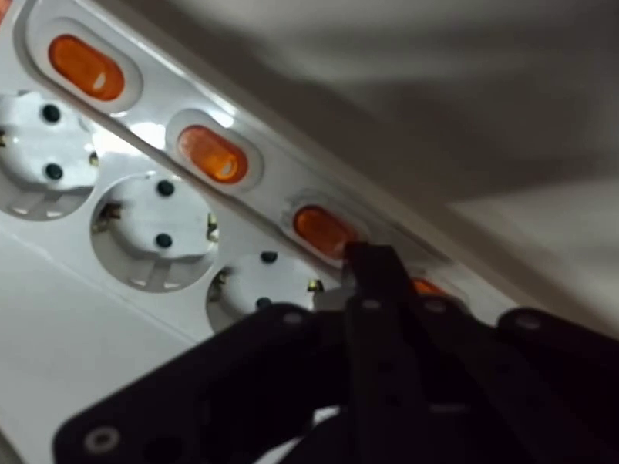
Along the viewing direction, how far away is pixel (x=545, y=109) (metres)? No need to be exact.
0.20
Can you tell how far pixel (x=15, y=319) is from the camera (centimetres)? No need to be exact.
22
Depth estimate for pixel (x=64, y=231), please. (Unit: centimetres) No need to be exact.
17
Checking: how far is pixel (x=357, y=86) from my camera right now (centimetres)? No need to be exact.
19
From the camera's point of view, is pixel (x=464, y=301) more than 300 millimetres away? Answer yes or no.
No
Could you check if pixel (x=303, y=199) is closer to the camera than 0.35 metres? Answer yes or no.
Yes
